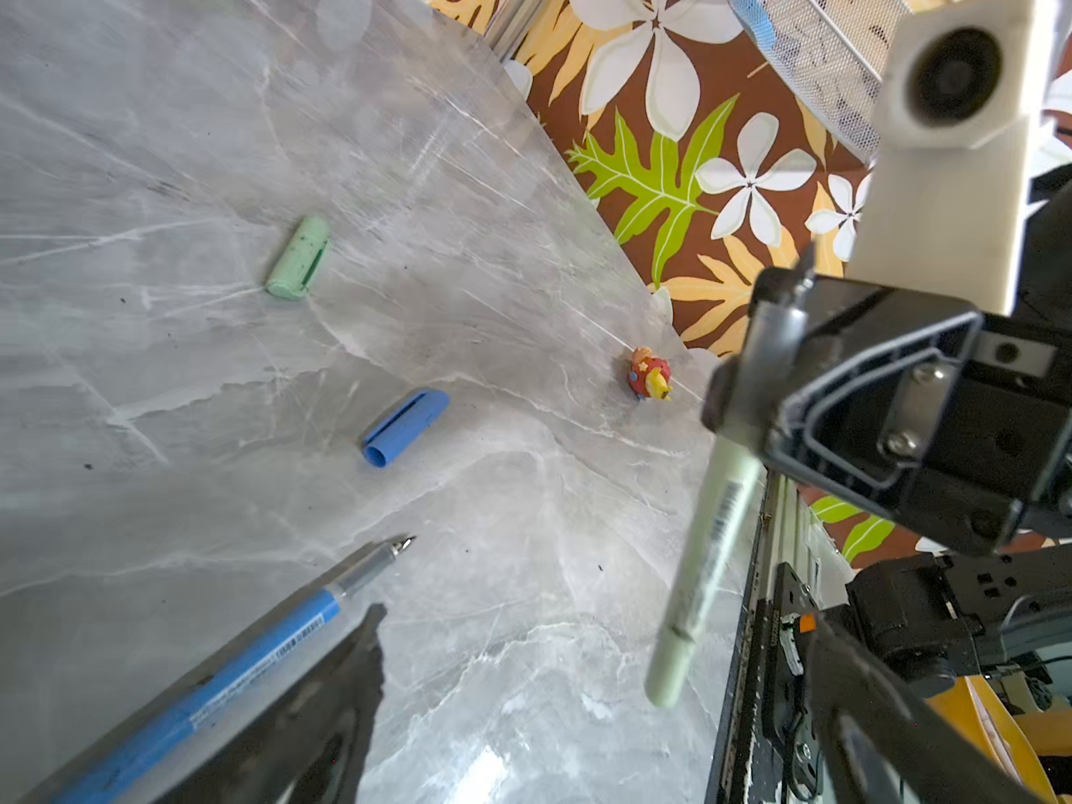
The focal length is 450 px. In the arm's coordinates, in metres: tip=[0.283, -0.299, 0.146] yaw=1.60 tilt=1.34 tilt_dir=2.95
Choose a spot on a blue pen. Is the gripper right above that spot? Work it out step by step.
Blue pen: pixel (192, 710)
Going straight down, the gripper lands at: (328, 757)
Offset right in the picture ≈ -0.048 m
Offset up in the picture ≈ 0.004 m
Picture right, in the arm's axes = (cos(yaw), sin(yaw)) = (cos(1.60), sin(1.60)) = (-0.029, 1.000)
Picture up, in the arm's axes = (-sin(yaw), cos(yaw)) = (-1.000, -0.029)
Move = offset right · picture right + offset up · picture up = -0.048 · (-0.029, 1.000) + 0.004 · (-1.000, -0.029) = (-0.003, -0.048) m
Target = tip + move = (0.283, -0.299) + (-0.003, -0.048) = (0.280, -0.347) m
Length of the move = √((-0.003)² + (-0.048)²) = 0.048 m
Lined up (within 0.02 m)? 0.048 ≥ 0.02, so no
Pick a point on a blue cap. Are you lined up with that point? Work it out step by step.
Blue cap: pixel (425, 406)
Going straight down, the gripper lands at: (328, 757)
Offset right in the picture ≈ -0.012 m, ignoring height (the point only appears right of the landing spot because of the viewpoint)
Offset up in the picture ≈ 0.146 m
Picture right, in the arm's axes = (cos(yaw), sin(yaw)) = (cos(1.60), sin(1.60)) = (-0.029, 1.000)
Picture up, in the arm's axes = (-sin(yaw), cos(yaw)) = (-1.000, -0.029)
Move = offset right · picture right + offset up · picture up = -0.012 · (-0.029, 1.000) + 0.146 · (-1.000, -0.029) = (-0.146, -0.016) m
Target = tip + move = (0.283, -0.299) + (-0.146, -0.016) = (0.137, -0.315) m
Length of the move = √((-0.146)² + (-0.016)²) = 0.147 m
Lined up (within 0.02 m)? 0.147 ≥ 0.02, so no
